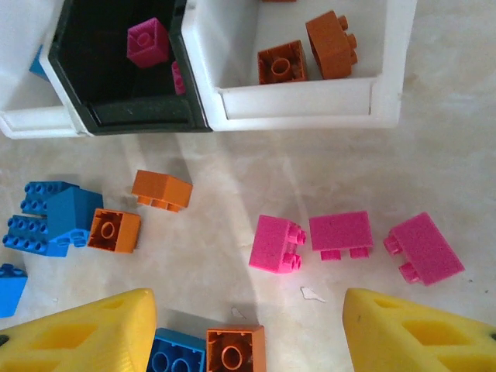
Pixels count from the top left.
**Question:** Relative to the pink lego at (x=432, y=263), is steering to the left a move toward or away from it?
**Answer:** Away from.

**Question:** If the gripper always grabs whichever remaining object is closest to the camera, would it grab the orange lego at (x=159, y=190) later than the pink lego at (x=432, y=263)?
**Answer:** Yes.

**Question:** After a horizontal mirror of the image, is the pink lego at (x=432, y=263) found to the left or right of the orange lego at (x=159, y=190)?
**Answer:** Left.

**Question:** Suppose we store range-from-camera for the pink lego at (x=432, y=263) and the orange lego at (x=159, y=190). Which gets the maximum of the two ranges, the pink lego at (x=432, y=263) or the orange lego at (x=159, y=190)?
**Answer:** The orange lego.

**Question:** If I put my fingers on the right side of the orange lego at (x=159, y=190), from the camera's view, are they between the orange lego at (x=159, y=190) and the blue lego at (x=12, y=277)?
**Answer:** No.

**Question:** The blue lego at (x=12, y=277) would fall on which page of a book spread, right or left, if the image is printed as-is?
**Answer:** Left.

